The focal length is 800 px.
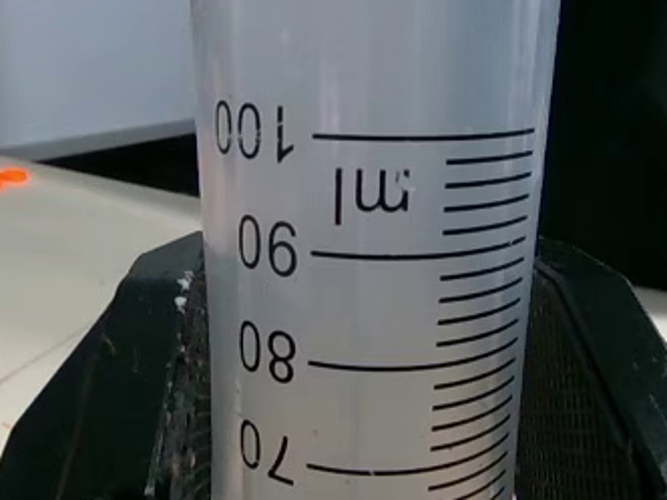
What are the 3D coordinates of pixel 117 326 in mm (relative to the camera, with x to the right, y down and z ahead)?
(-20, 7, 74)

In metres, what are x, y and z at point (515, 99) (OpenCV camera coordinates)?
(0.016, -0.013, 0.071)

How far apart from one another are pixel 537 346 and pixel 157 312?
0.126 feet

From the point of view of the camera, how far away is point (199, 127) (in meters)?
0.077

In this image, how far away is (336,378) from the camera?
0.074 meters

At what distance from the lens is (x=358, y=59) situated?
0.066 metres

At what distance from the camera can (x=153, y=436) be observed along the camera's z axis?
0.206ft

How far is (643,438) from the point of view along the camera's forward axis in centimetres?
6.4

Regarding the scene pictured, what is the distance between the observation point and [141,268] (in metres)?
0.083

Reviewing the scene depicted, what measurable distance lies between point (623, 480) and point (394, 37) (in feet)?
0.131

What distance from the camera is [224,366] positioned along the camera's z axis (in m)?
0.081

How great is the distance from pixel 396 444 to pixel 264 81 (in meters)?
0.036

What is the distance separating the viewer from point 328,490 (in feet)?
0.255

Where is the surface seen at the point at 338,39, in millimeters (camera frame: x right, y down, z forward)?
(0, -18, 66)

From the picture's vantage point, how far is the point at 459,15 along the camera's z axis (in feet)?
0.220

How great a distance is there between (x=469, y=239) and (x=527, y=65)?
17 mm

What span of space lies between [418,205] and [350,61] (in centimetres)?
1.4

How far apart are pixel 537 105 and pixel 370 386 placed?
0.099 ft
